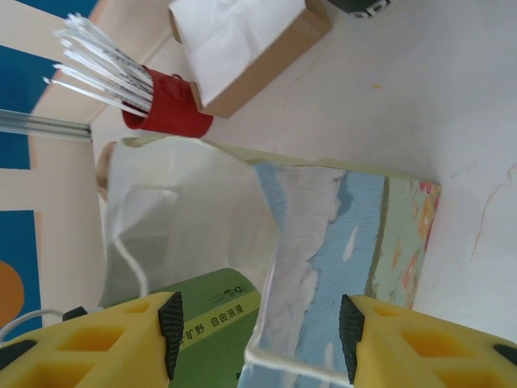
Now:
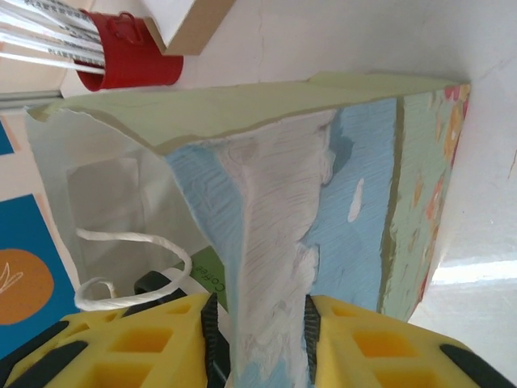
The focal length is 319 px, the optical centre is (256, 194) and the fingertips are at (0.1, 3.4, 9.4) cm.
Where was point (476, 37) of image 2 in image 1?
[445, 152]
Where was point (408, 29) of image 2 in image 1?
[395, 136]
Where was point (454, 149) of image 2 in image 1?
[427, 235]
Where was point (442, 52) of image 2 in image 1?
[420, 158]
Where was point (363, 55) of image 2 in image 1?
[360, 147]
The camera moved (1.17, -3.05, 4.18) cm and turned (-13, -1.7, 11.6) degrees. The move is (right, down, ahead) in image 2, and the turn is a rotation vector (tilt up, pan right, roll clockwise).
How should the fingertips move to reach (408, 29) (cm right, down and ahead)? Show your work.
Match in image 1: (395, 136)
Lens distortion: too large to triangulate
Estimated depth: about 25.8 cm
Right of the camera: about 12.4 cm
Down from the camera: about -13.5 cm
Offset = (right, down, depth) - fingertips = (12.4, -13.5, 25.8) - (0.1, 3.4, 9.4) = (12.3, -16.9, 16.4) cm
Is that point where the fingertips would close? no
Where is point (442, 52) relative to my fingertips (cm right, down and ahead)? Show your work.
Match in image 1: (420, 158)
Lens distortion: too large to triangulate
Estimated depth: about 24.8 cm
Right of the camera: about 14.6 cm
Down from the camera: about -11.2 cm
Offset = (right, down, depth) - fingertips = (14.6, -11.2, 24.8) - (0.1, 3.4, 9.4) = (14.5, -14.6, 15.4) cm
Is that point where the fingertips would close? no
